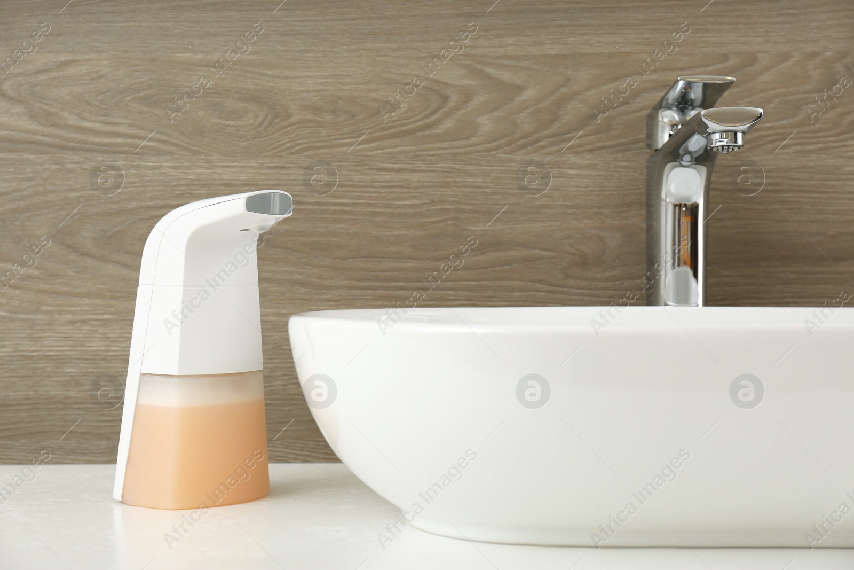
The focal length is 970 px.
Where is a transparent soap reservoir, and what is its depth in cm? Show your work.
Pixel: (198, 441)
Edges: (121, 497), (263, 395)
Span in the image = sqrt((263 - 121)^2 + (497 - 395)^2) = 175 px
Physical span: about 10.8 cm
Distance = focal length * physical span / span in the image = 970 * 10.8 / 175 = 59.9 cm
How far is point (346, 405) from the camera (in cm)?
53.8
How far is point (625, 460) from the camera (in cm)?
50.0
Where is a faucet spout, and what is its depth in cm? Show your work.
Pixel: (685, 186)
Edges: (666, 304), (704, 75)
Span in the image = sqrt((704 - 666)^2 + (304 - 75)^2) = 232 px
Physical span: about 16.7 cm
Distance = focal length * physical span / span in the image = 970 * 16.7 / 232 = 69.8 cm
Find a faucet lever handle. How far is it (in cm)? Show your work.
Pixel: (683, 105)
Edges: (647, 135), (724, 75)
Span in the image = sqrt((724 - 647)^2 + (135 - 75)^2) = 98 px
Physical span: about 7.0 cm
Distance = focal length * physical span / span in the image = 970 * 7.0 / 98 = 69.3 cm
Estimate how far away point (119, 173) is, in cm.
75.6
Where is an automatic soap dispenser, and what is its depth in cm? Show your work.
Pixel: (197, 359)
Edges: (179, 508), (218, 197)
Span in the image = sqrt((218 - 179)^2 + (508 - 197)^2) = 313 px
Physical span: about 19.4 cm
Distance = focal length * physical span / span in the image = 970 * 19.4 / 313 = 60.1 cm
